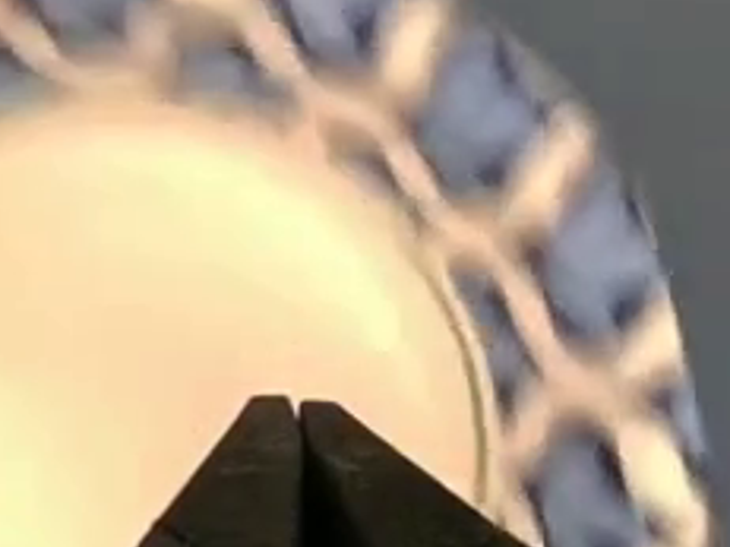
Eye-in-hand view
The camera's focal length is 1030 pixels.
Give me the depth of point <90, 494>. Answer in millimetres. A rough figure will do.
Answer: 190
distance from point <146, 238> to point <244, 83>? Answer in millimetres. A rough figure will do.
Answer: 38
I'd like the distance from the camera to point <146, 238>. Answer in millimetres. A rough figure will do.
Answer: 182
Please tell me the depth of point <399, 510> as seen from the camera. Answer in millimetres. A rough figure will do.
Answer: 78
